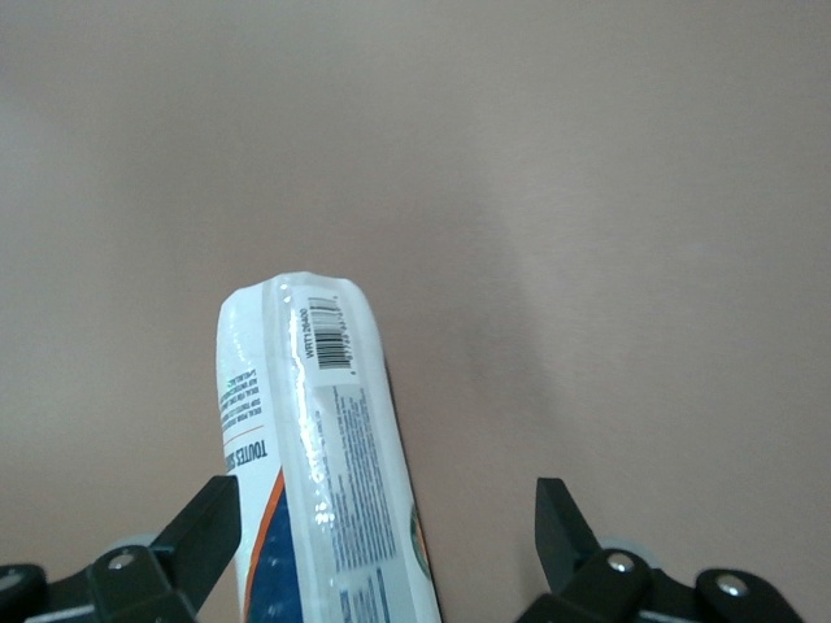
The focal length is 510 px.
Aligning the fingers with the can at (326, 469), as seen in the wrist camera, takes a vertical move of 0.4 inches up.
In the pointing direction, the distance still to close between the jaws and the can at (326, 469) is 0.3 inches.
Lining my fingers up with the can at (326, 469) takes a sideways move of 0.8 inches to the left.
